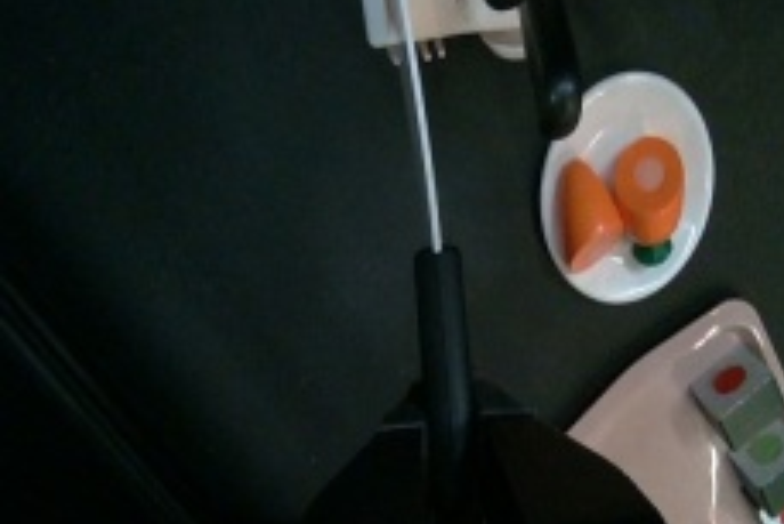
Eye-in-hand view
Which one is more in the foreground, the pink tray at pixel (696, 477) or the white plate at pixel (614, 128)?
It's the white plate.
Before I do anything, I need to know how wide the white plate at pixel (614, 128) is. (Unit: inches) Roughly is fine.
4 in wide.
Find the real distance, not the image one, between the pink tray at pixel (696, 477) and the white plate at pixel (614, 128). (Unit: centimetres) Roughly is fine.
The distance is about 18 cm.
